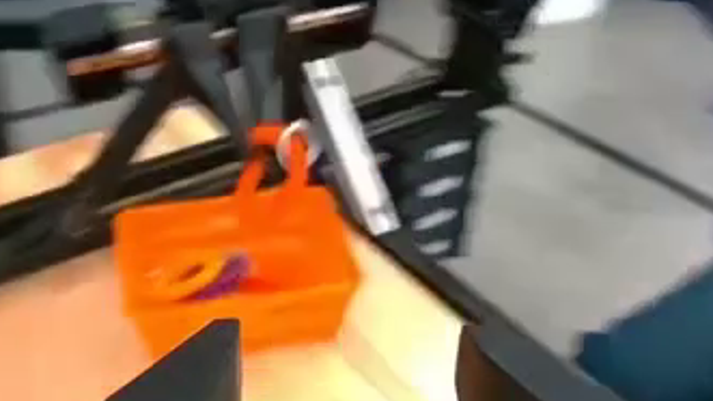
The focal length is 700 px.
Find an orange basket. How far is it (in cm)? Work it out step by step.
Pixel: (242, 257)
Endpoints: (123, 284), (339, 219)
Size in the image = sqrt((339 - 123)^2 + (284 - 219)^2) = 226 px
Physical size ≈ 16.1 cm
Distance = focal length * physical size / size in the image = 700 * 16.1 / 226 = 49.9 cm
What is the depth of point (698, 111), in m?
2.199
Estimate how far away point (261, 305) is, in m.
0.449
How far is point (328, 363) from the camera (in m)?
0.474
